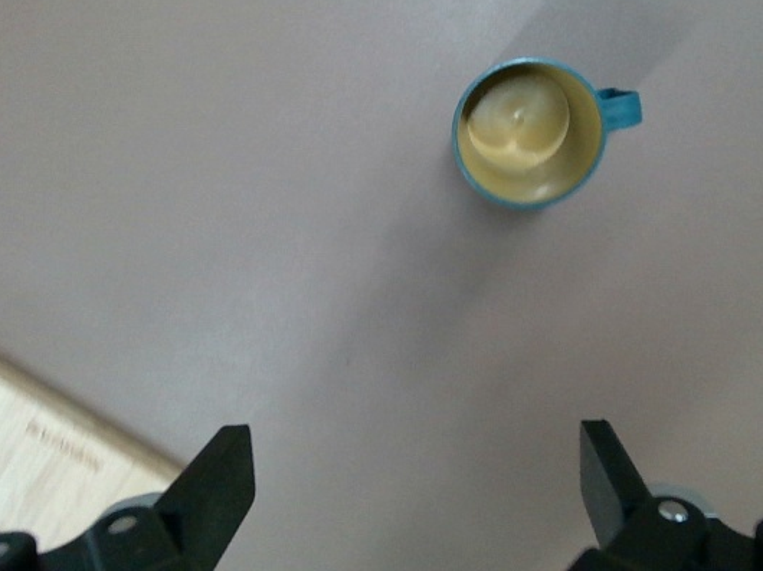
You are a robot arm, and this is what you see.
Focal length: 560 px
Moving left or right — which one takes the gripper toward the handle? right
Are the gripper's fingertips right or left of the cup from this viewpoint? left
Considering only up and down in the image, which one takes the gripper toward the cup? up
